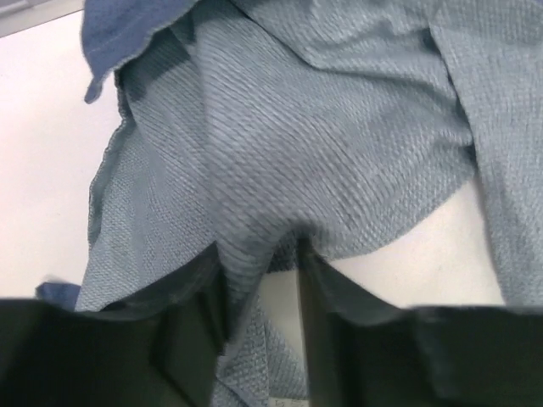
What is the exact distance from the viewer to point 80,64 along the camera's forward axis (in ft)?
1.021

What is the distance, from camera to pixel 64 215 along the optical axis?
30.7cm

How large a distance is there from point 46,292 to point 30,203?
0.271ft

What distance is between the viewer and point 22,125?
30.5 centimetres

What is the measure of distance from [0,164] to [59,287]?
4.96 inches

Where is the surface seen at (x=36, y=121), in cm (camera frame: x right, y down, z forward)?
(-22.2, -7.9, 30.6)

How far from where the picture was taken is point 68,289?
29.8 cm

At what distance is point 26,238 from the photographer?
0.303 metres

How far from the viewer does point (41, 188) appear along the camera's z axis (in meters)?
0.305

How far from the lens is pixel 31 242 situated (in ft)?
0.995

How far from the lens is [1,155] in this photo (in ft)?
0.991

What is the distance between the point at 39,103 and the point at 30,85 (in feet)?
0.060

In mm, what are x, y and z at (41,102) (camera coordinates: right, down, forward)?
(-218, -98, 306)

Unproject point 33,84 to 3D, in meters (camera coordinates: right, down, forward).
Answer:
(-0.225, -0.114, 0.306)

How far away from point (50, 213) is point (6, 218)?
3.8cm

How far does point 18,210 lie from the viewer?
0.303m
